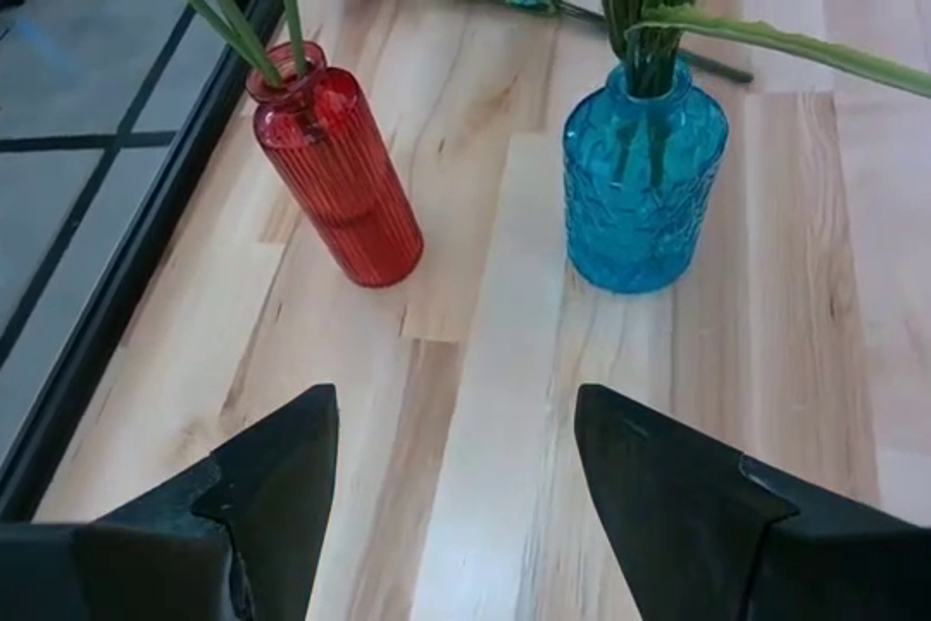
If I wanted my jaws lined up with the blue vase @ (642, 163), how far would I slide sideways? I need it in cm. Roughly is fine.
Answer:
Estimate: 8 centimetres right.
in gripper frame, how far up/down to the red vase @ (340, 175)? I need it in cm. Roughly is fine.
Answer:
It's 3 centimetres up in the gripper's frame.
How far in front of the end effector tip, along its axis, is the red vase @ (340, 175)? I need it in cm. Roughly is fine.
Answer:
That'd be 17 centimetres.
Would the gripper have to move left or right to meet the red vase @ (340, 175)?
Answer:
Left, no doubt.
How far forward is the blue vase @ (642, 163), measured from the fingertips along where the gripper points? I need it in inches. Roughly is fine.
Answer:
About 5 inches, forward only.
